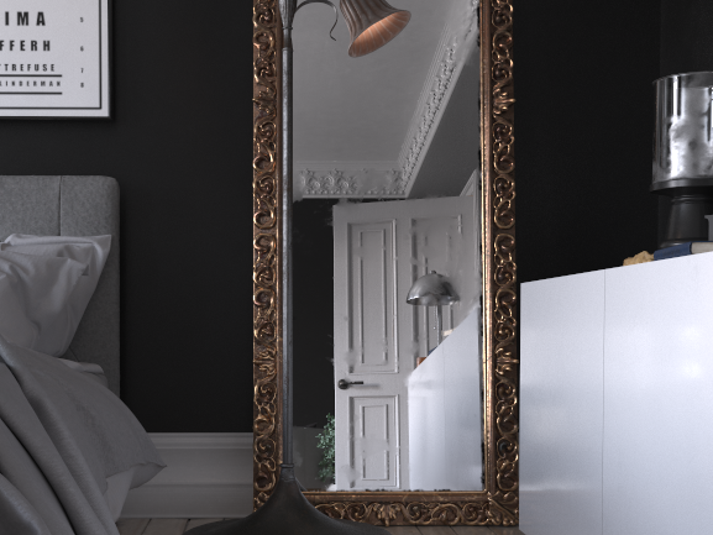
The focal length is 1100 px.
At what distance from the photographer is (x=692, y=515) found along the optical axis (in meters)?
2.22

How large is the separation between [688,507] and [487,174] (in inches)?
83.7

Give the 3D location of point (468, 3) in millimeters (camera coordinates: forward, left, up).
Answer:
(4300, -422, 996)

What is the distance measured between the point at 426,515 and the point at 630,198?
1466 millimetres

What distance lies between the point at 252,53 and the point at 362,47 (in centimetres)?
42

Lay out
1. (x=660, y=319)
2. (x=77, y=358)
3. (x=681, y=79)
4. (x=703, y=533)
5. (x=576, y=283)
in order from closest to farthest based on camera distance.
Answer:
(x=703, y=533) < (x=660, y=319) < (x=576, y=283) < (x=681, y=79) < (x=77, y=358)

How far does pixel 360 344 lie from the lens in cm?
409

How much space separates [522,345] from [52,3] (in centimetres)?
216

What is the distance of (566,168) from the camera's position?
4344mm

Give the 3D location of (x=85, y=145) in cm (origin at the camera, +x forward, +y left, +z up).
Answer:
(420, 104, 47)

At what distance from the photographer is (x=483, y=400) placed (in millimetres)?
4091

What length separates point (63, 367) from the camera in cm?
313

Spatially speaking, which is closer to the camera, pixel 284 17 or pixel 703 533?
pixel 703 533

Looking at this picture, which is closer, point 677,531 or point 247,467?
point 677,531

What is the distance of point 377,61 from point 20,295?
1.61 m

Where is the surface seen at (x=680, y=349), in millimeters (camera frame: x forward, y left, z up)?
(2319, -671, -172)

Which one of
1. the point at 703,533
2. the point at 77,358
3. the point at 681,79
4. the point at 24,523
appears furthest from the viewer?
the point at 77,358

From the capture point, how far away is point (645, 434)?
2.51 metres

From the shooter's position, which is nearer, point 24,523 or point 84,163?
point 24,523

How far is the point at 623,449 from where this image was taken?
266 centimetres

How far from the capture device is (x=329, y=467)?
4013 millimetres

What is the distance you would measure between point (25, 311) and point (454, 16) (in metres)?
1.96

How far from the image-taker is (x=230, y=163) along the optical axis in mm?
4239
